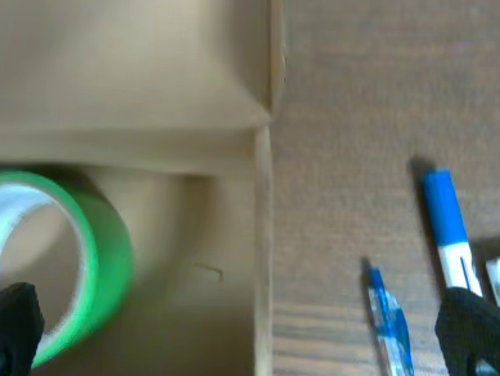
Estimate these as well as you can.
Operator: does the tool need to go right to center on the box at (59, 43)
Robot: No.
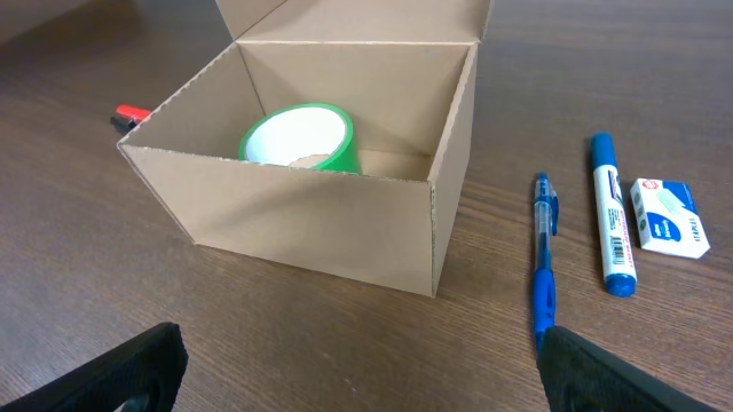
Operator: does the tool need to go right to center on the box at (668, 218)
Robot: Yes.
